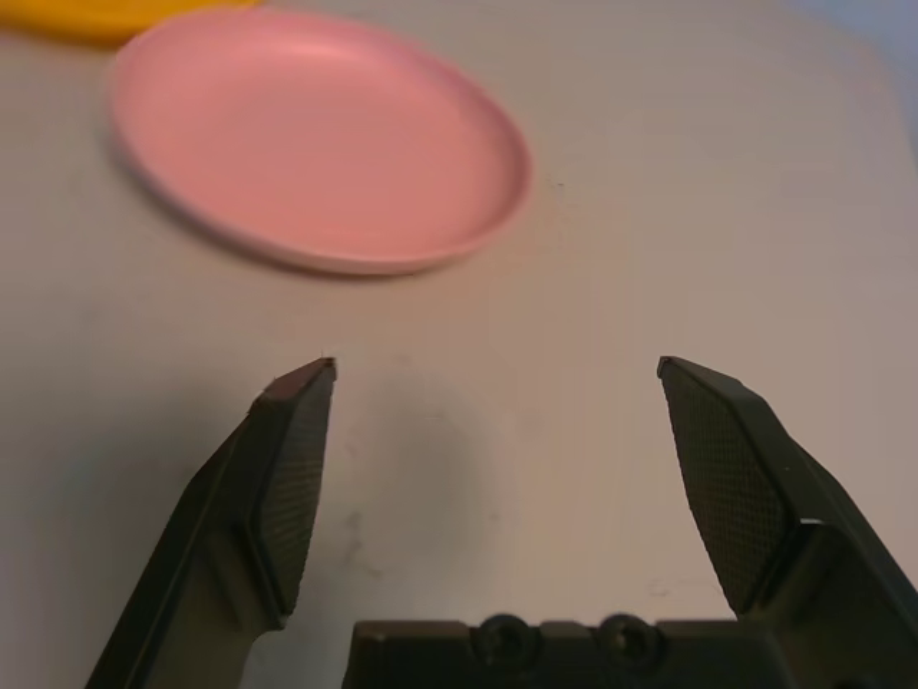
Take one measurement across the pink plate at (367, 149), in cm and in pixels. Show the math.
True span ≈ 19.5 cm
Endpoints: (109, 107), (530, 177)
Span in the image = √((530 − 109)² + (177 − 107)²) = 427 px
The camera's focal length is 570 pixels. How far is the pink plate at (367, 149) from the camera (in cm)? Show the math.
Distance from the camera = focal length × true span ÷ span in the image = 570 × 19.5 ÷ 427 = 26.0 cm
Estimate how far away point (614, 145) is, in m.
0.382
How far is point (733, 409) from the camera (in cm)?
9.7
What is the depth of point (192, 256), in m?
0.227
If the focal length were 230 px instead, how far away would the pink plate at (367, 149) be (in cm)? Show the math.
Distance from the camera = focal length × true span ÷ span in the image = 230 × 19.5 ÷ 427 = 10.5 cm
